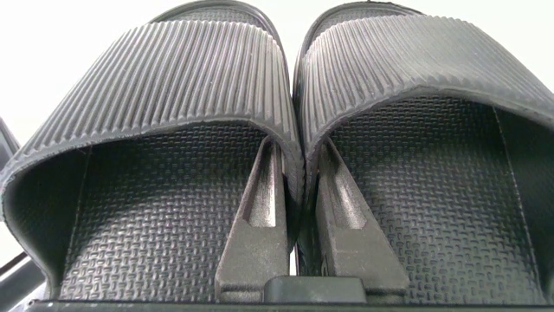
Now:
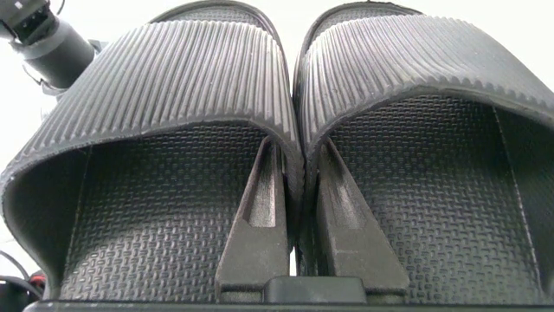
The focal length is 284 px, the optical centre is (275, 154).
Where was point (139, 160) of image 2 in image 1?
on the gripper
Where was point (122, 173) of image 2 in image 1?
on the gripper
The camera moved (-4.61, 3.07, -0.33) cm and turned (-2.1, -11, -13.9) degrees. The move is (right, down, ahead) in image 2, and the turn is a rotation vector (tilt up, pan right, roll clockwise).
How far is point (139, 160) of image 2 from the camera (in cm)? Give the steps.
Match in image 1: it moves with the camera, so can't triangulate
Depth by eye ≈ 11.4 cm
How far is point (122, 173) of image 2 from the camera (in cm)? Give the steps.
Match in image 1: it moves with the camera, so can't triangulate
Depth by eye ≈ 10.7 cm
